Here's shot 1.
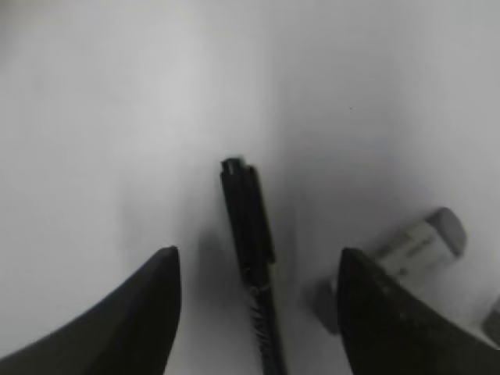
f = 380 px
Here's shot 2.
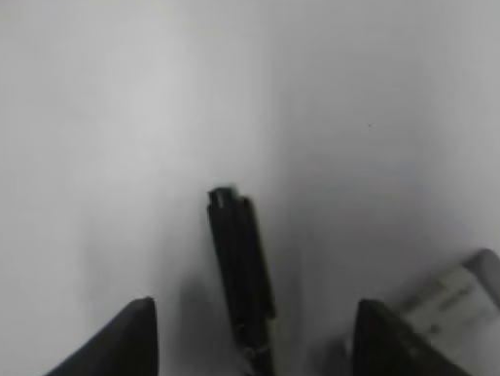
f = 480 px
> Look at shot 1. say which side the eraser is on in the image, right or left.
Right.
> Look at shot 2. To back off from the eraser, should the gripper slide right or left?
Left.
